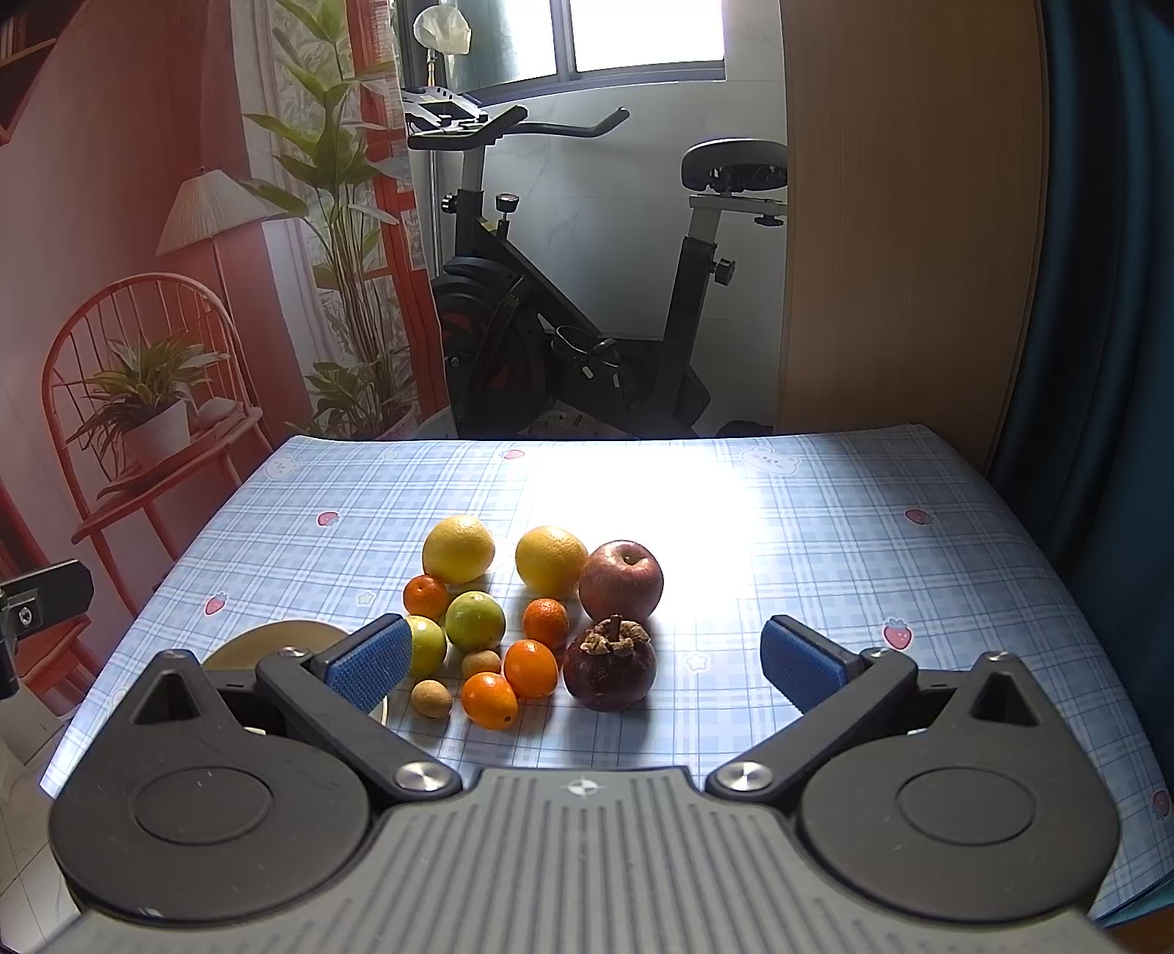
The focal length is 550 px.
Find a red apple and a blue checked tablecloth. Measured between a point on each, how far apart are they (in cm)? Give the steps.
Red apple: at (621, 582), depth ≈ 38.0 cm
Blue checked tablecloth: at (808, 514), depth ≈ 49.5 cm
Gap across the image ≈ 19.5 cm
Depth gap = 49.5 − 38.0 = 11.5 cm
Distance = √(gap across the image² + depth gap²) = √(19.5² + 11.5²) = 22.6 cm
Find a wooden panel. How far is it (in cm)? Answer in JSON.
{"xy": [910, 221], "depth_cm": 49.0}
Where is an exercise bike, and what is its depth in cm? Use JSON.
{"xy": [495, 328], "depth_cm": 130.0}
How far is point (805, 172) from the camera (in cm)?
52.6
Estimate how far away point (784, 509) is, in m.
0.51
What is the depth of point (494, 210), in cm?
124.5
